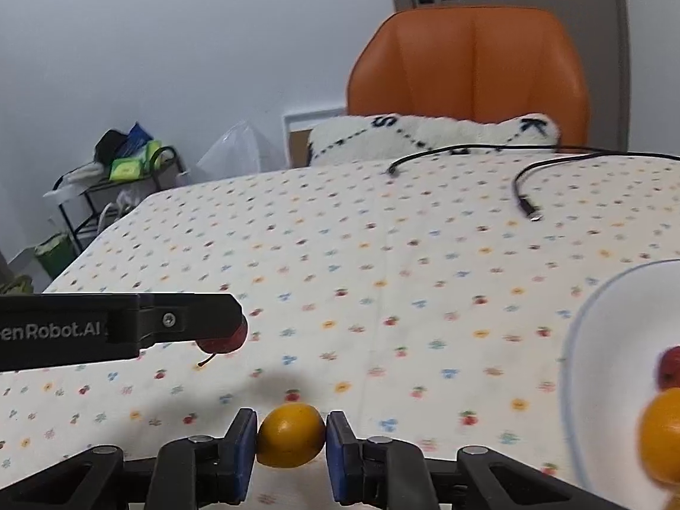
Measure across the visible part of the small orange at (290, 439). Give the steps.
Physical span ≈ 2.0 cm
Endpoints: (289, 468), (293, 402)
Apparent span = √((293 - 289)² + (468 - 402)²) = 66 px
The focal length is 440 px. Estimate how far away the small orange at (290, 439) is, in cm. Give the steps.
Depth = focal length · physical span / apparent span = 440 · 2.0 / 66 = 13.3 cm
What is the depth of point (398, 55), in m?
0.752
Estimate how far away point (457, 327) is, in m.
0.235
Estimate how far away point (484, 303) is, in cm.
24.5
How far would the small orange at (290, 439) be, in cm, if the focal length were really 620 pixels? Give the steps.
Depth = focal length · physical span / apparent span = 620 · 2.0 / 66 = 18.8 cm
